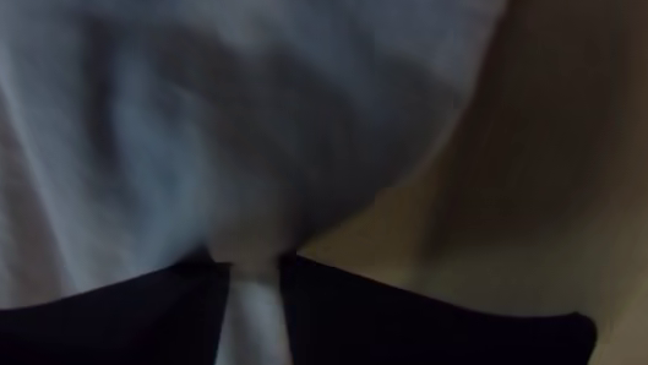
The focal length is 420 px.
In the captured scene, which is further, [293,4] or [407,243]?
[407,243]

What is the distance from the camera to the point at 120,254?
99 mm

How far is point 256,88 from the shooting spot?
84mm

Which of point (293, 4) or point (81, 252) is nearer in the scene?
point (293, 4)

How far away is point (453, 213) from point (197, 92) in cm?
7.2

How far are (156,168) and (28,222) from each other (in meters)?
0.046

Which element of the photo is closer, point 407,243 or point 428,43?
point 428,43

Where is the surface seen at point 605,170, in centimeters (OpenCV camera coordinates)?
(8.6, -0.2, 10.7)

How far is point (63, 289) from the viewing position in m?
0.104

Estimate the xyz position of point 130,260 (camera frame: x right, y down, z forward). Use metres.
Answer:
(-0.049, 0.021, 0.099)

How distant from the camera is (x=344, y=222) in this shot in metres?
0.102

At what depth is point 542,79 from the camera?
9.4cm

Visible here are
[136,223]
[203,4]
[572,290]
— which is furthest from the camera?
[572,290]

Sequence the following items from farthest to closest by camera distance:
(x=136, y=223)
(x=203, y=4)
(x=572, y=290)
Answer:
1. (x=572, y=290)
2. (x=136, y=223)
3. (x=203, y=4)

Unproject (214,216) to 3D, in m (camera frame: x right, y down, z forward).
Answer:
(-0.025, 0.008, 0.095)

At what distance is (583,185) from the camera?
10.9 cm

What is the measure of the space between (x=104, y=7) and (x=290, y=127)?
48mm

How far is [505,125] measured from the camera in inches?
3.90

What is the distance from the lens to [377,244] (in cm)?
11.2

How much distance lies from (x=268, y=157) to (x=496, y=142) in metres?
0.057

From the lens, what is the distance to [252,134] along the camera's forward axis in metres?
0.088

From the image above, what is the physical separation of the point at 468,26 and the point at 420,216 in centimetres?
5.1

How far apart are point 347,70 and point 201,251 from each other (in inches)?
2.15
